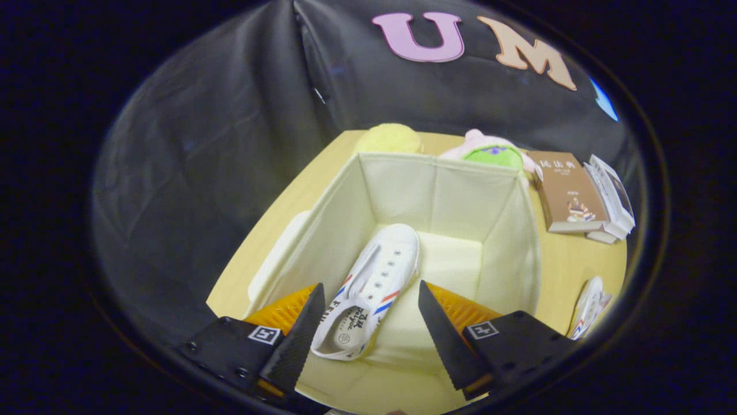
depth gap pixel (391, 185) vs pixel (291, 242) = 0.09 m.
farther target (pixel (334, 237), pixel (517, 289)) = Pixel (334, 237).
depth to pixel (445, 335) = 0.08 m.
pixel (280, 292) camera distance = 0.14 m.
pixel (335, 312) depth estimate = 0.19 m.
